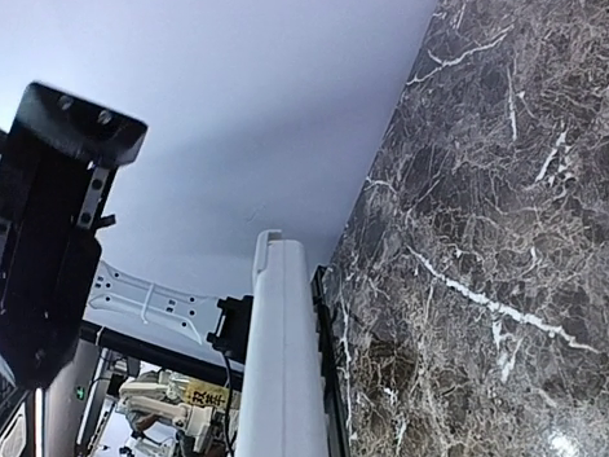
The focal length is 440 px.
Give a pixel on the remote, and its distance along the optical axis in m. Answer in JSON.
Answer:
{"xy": [283, 400], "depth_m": 0.079}

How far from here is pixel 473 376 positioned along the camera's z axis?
26.7cm

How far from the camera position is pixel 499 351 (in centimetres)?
25.2

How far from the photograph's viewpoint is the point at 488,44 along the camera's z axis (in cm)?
40.1

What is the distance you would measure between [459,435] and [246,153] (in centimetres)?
56.1

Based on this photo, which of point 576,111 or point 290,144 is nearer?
point 576,111

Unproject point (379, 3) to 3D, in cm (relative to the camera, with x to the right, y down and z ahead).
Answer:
(12.2, -35.9, 64.1)

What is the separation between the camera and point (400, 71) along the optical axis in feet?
2.209

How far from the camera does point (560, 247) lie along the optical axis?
0.229m

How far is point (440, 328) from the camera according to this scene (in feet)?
1.088

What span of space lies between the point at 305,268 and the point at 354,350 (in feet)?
1.242

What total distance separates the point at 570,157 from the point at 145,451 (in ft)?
12.478

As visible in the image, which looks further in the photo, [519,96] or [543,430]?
[519,96]

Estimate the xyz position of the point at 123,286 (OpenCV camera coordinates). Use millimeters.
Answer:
(-238, 75, 547)

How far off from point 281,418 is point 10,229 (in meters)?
0.192

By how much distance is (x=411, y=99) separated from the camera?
1.965 feet

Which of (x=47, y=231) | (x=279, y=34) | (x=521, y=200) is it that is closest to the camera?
(x=47, y=231)

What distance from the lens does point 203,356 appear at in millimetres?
841
